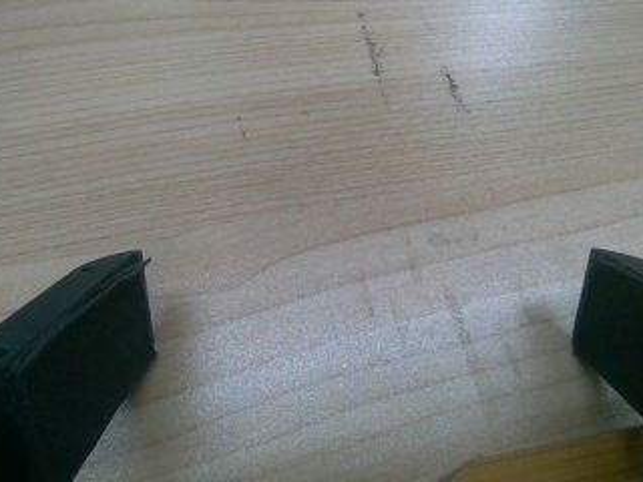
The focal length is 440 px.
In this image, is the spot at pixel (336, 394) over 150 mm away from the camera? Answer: No
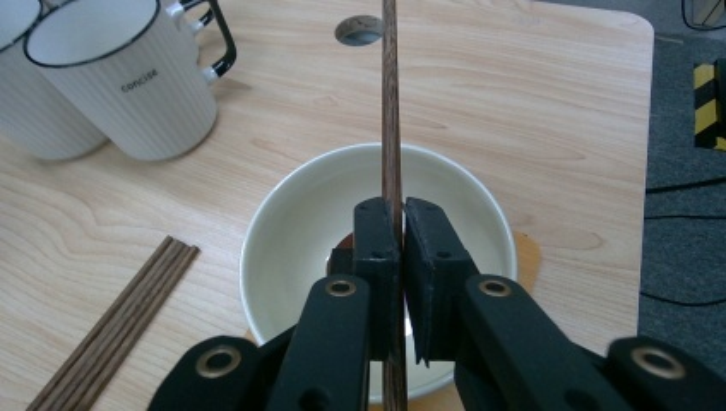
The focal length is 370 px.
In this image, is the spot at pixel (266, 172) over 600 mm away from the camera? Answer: No
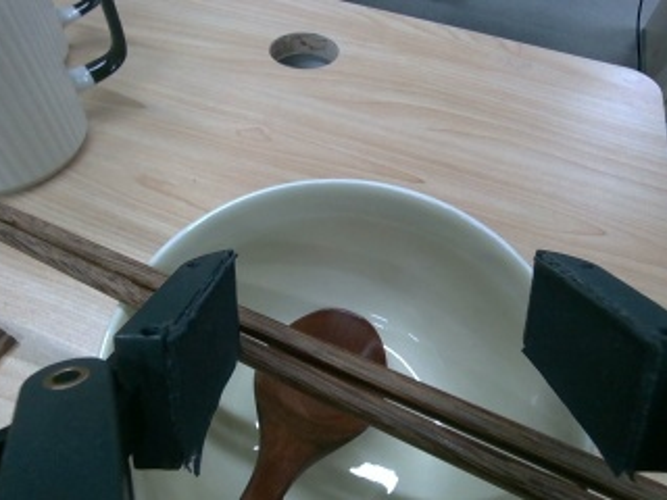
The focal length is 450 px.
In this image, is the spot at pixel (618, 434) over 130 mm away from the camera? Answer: No
